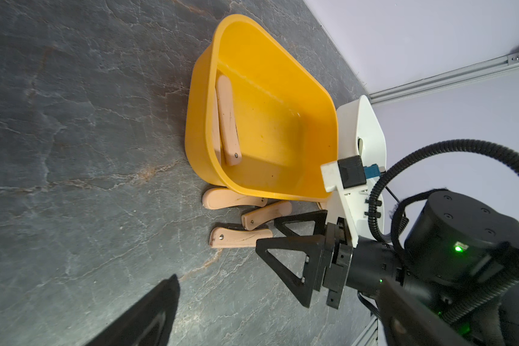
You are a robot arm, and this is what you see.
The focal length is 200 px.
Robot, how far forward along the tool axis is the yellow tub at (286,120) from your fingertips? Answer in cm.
Looks like 28.8 cm.
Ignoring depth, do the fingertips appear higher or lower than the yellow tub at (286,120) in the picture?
The fingertips are lower in the picture.
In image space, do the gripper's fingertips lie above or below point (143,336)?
The gripper's fingertips appear above point (143,336) in the image.
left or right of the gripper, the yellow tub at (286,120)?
From what I can see, right.
